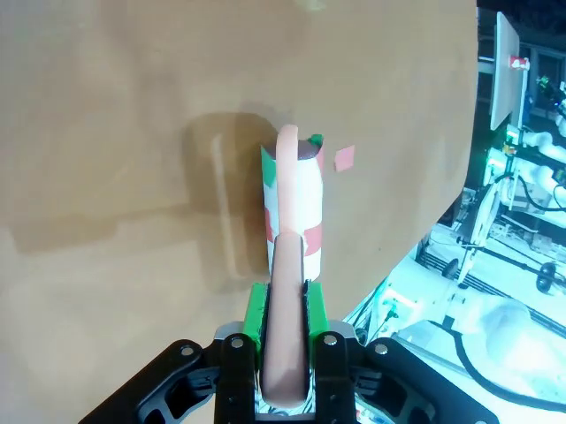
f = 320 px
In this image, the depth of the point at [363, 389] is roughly 10cm.
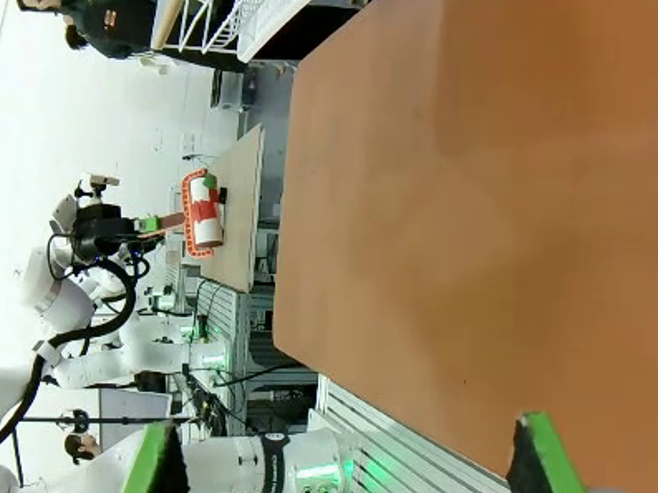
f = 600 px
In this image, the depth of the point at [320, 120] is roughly 112cm.
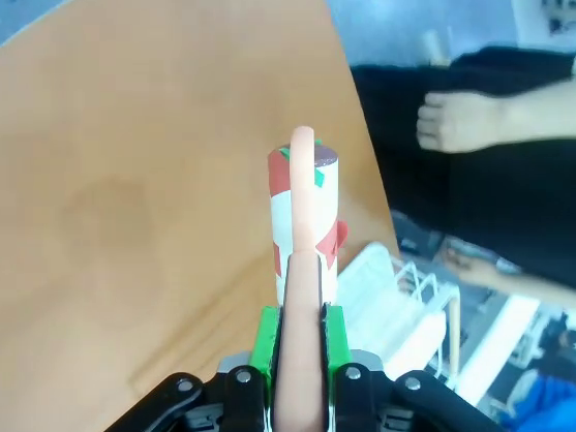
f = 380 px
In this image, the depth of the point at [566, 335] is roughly 361cm.
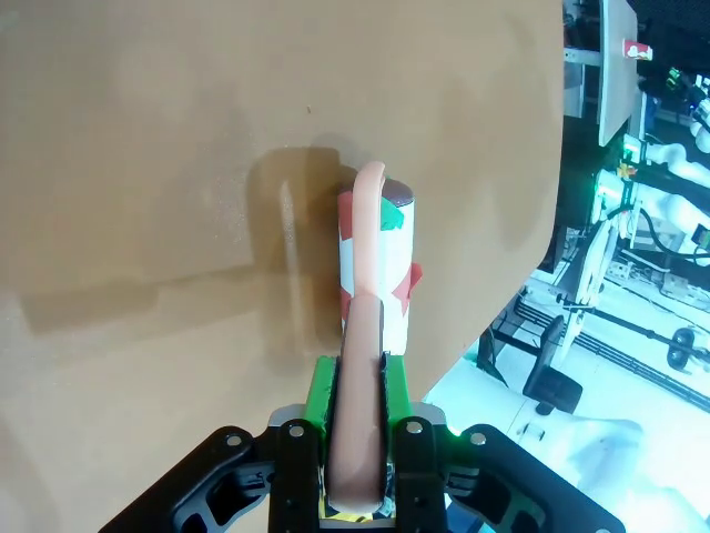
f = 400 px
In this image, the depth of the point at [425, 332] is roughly 35cm.
